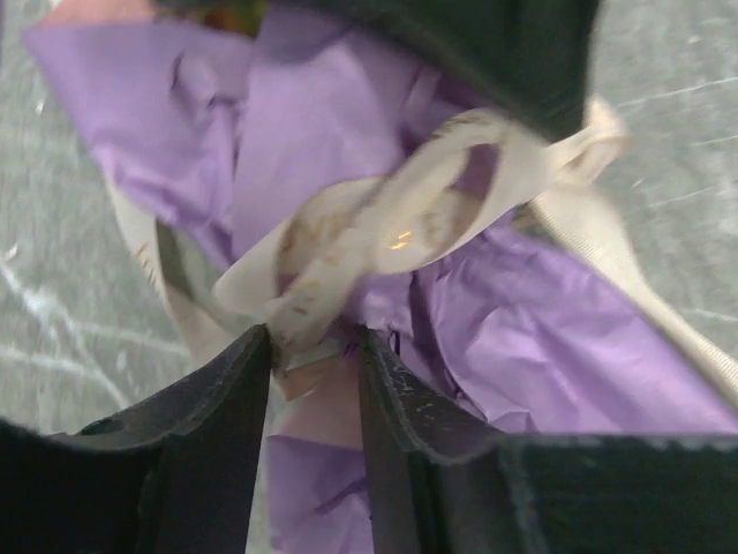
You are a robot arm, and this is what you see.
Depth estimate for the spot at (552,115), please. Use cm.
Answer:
I'd say 14.0 cm.
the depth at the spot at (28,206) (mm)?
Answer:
It's 240 mm away.
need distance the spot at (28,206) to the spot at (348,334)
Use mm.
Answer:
My estimate is 195 mm.
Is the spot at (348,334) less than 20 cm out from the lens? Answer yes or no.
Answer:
yes
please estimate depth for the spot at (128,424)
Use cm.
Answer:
It's 7.5 cm away.
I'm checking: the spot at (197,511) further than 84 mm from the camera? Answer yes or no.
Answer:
no
